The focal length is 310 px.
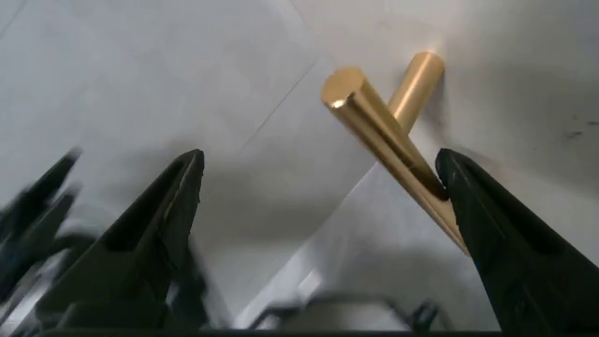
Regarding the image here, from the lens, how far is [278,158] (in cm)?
67.8

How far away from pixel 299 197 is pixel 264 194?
104mm

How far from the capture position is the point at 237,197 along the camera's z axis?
0.700 metres

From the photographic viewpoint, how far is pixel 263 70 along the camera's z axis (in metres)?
0.535

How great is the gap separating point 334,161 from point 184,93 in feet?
1.257

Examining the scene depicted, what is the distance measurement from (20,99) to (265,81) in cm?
36.3

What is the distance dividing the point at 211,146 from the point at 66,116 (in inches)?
9.01

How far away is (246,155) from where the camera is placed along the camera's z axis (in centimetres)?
64.0

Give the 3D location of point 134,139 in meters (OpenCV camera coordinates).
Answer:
(-0.282, -0.049, 0.524)

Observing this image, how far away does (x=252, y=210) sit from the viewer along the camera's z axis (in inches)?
29.38

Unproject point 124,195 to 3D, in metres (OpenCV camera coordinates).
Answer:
(-0.332, 0.051, 0.580)

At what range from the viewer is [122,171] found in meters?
0.549

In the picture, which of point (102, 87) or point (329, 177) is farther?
point (329, 177)

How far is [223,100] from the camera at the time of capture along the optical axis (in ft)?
1.768

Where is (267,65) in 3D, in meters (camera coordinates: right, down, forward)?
(-0.054, -0.180, 0.532)

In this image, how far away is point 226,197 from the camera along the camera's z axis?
2.252ft

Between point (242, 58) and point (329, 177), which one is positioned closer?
point (242, 58)

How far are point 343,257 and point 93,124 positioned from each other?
677mm

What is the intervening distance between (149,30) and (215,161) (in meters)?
0.263

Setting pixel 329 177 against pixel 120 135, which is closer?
pixel 120 135

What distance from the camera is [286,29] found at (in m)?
0.511
